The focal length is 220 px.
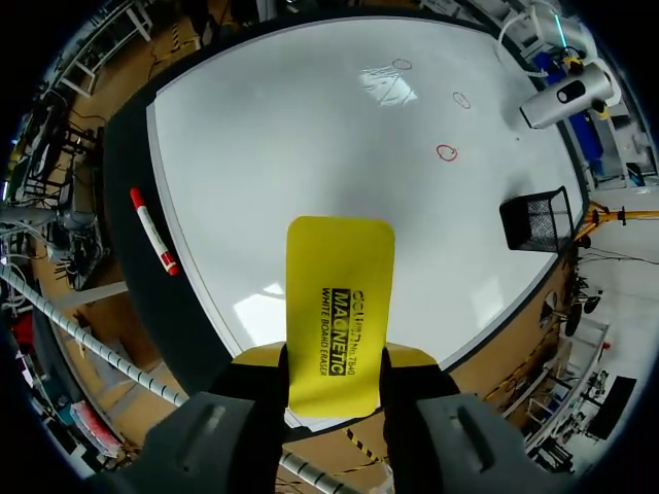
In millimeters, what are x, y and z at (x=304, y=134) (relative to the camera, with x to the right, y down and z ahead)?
(-35, -134, 220)

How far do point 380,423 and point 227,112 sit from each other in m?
1.64

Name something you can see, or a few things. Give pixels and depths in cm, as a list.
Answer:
- yellow eraser [340, 300]: 9.5 cm

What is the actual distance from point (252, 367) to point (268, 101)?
277mm

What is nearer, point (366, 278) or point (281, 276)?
point (366, 278)

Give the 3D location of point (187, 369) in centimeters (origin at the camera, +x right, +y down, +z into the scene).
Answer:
(-20.7, 16.6, 22.0)

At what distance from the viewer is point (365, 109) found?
225 millimetres

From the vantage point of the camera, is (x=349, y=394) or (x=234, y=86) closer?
(x=349, y=394)

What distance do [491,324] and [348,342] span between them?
0.971 feet

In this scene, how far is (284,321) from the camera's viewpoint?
227mm

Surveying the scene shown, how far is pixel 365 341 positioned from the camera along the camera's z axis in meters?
0.10

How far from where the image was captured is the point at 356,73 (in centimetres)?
22.1

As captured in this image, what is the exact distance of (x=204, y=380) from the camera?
0.22 meters

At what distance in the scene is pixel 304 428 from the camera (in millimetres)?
236

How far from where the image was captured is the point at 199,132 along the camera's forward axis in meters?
0.21

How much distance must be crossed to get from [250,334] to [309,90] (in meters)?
0.31

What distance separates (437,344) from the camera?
248 mm
